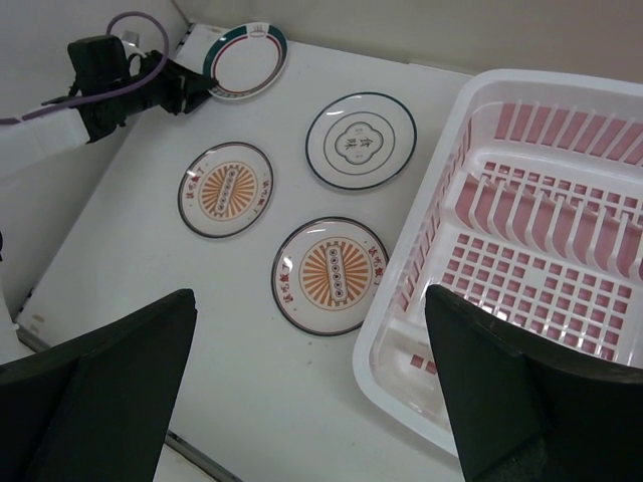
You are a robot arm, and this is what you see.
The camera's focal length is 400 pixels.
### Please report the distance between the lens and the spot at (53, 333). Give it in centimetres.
69.4 centimetres

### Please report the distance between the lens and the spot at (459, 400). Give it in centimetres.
11.1 centimetres

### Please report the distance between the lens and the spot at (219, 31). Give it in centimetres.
81.7 centimetres

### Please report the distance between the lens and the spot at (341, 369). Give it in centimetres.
55.1 centimetres

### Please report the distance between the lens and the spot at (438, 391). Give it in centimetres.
50.1 centimetres

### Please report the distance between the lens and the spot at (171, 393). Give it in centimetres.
12.4 centimetres

